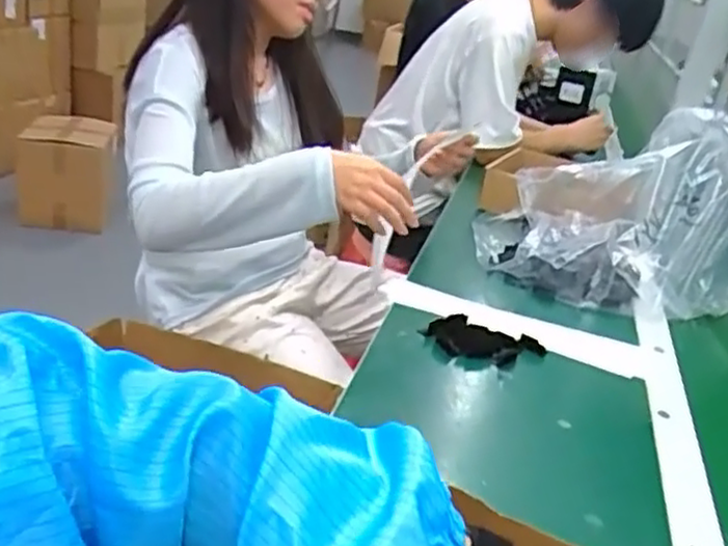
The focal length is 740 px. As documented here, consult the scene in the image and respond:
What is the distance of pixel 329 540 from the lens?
0.984 ft

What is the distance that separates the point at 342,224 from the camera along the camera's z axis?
182.4 cm

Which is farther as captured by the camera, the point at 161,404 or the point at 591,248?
the point at 591,248

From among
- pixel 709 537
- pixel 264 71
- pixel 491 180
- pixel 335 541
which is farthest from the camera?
pixel 491 180

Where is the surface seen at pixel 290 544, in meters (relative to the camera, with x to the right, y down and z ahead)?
(-0.029, 0.107, 0.291)

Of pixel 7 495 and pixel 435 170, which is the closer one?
pixel 7 495

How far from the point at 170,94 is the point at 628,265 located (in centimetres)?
66.7

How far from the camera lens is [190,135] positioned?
105.8 cm

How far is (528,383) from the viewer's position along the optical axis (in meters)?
0.809

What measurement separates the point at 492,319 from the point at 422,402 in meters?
0.152

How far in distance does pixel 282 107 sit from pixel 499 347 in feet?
1.781

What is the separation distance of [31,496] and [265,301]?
951 mm

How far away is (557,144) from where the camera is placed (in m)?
1.602

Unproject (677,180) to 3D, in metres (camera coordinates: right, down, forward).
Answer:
(0.426, -0.126, 1.035)

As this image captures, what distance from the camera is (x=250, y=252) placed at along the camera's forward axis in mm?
1161

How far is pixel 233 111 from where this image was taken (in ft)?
3.717

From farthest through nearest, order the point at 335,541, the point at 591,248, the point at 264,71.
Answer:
the point at 264,71
the point at 591,248
the point at 335,541

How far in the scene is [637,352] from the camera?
901mm

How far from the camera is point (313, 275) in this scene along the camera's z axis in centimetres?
131.7

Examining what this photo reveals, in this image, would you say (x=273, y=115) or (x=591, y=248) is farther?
(x=273, y=115)

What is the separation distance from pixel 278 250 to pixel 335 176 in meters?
0.367

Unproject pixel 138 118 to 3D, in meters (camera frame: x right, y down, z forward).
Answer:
(-0.306, -0.210, 0.996)

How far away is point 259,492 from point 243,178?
620 millimetres
